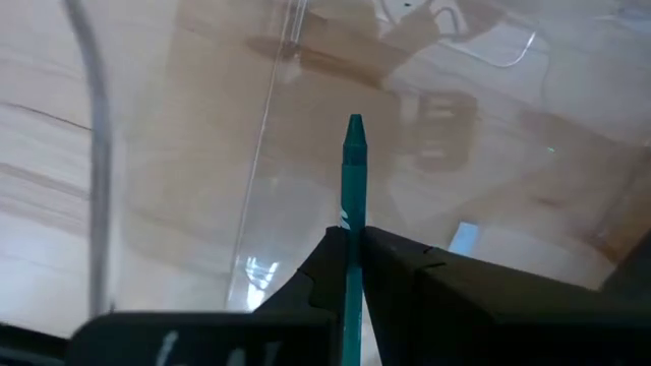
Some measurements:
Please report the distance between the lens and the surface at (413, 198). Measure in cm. Around 14.1 cm.
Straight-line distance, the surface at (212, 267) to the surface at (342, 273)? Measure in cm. I get 10.7 cm.
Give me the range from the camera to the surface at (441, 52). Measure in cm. 11.8 cm.
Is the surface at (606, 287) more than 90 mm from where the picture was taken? Yep
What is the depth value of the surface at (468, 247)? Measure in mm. Roughly 151 mm.
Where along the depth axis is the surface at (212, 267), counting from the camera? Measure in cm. It's roughly 15.8 cm from the lens.
